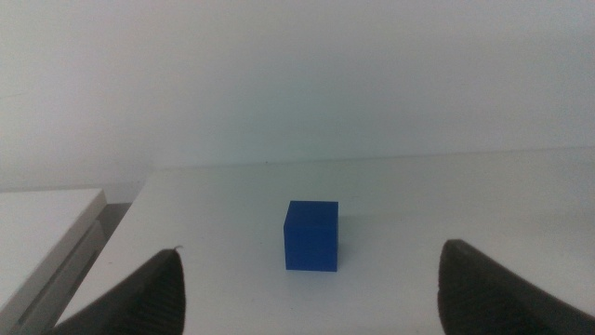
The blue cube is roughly 50 mm across.
